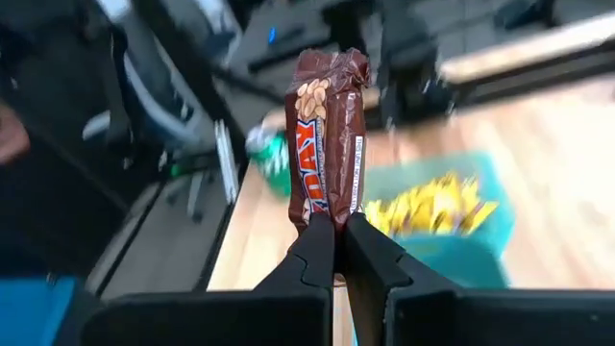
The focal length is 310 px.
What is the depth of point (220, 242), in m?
0.54
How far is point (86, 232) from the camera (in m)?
2.00
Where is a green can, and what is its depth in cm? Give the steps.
Location: (265, 140)
Edge pixels: (265, 127), (270, 187)
Apparent size = √((270 - 265)² + (187 - 127)²) = 60 px
Actual size ≈ 9.9 cm
Depth = focal length · actual size / apparent size = 310 · 9.9 / 60 = 51.1 cm
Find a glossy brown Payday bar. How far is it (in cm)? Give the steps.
Location: (325, 120)
Edge pixels: (327, 53), (327, 211)
Apparent size = 211 - 53 = 158 px
Actual size ≈ 5.9 cm
Depth = focal length · actual size / apparent size = 310 · 5.9 / 158 = 11.6 cm
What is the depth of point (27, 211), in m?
1.72
